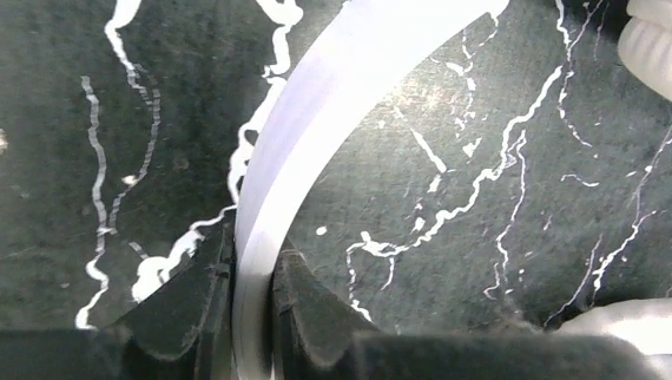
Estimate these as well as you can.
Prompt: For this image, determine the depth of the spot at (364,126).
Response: About 0.149 m.

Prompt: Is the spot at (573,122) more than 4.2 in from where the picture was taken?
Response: Yes.

